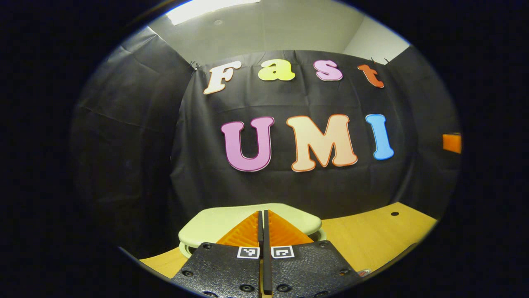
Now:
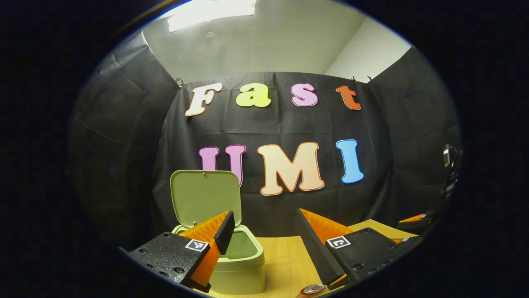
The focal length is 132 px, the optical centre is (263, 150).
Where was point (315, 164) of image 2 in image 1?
[347, 137]
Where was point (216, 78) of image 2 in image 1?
[233, 58]
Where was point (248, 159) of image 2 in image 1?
[276, 132]
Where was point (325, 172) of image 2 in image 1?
[357, 147]
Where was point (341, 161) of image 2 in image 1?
[372, 136]
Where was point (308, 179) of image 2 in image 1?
[341, 153]
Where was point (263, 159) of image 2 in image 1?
[294, 132]
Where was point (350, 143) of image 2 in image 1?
[378, 118]
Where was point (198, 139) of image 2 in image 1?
[219, 115]
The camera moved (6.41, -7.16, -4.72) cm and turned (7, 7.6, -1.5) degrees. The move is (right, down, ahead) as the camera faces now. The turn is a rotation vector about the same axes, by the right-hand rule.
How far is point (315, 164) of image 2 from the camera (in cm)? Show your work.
In image 1: (347, 137)
Lens distortion: too large to triangulate
Estimated depth: about 65.4 cm
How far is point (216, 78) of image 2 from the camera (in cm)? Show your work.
In image 1: (233, 58)
Lens distortion: too large to triangulate
Estimated depth: about 88.4 cm
